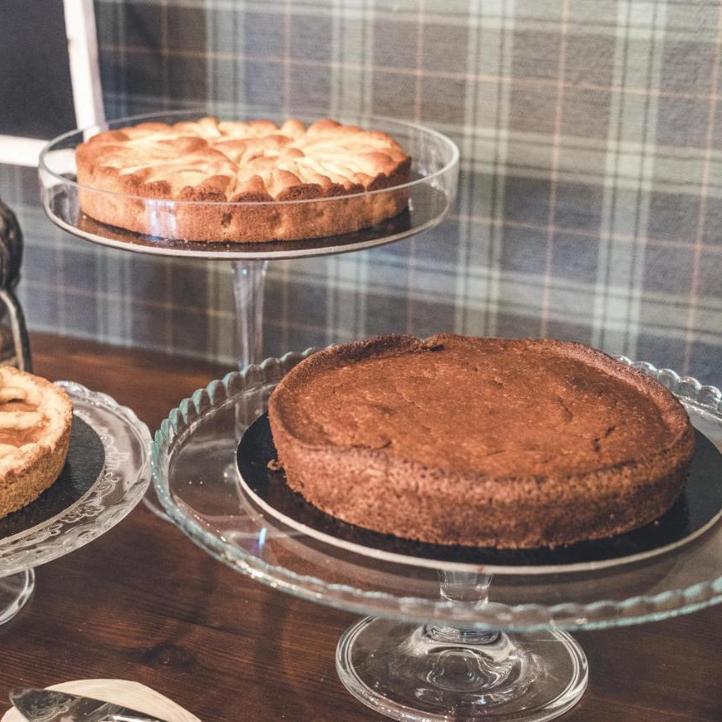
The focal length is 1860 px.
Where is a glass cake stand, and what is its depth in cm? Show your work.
Position in the image: (250, 255)
Opposite edges: (48, 216), (451, 200)
Apparent size = √((451 - 48)² + (216 - 200)²) = 403 px
Physical size ≈ 29.2 cm
Distance from the camera = focal length · physical size / apparent size = 1860 · 29.2 / 403 = 134.8 cm
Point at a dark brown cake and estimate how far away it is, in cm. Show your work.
Position in the image: (481, 441)
Opposite edges: (272, 425), (688, 454)
Apparent size = √((688 - 272)² + (454 - 425)²) = 417 px
Physical size ≈ 24.8 cm
Distance from the camera = focal length · physical size / apparent size = 1860 · 24.8 / 417 = 110.6 cm
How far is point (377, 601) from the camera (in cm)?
104.5
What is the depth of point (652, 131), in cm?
143.5
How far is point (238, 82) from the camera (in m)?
1.600
